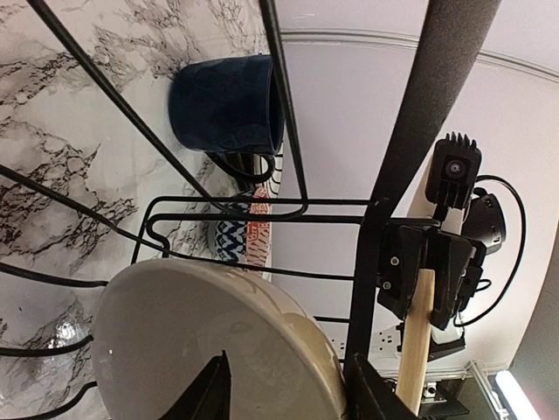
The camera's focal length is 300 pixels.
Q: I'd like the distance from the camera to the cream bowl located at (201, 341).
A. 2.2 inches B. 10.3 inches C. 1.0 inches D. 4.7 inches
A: D
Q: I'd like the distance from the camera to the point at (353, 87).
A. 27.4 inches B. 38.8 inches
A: A
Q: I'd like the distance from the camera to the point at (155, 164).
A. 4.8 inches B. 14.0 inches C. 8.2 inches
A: C
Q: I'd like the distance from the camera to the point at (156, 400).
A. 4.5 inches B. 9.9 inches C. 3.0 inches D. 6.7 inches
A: A
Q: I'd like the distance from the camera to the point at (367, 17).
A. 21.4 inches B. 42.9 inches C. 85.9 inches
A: A
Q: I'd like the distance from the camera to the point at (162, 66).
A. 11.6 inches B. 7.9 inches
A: B
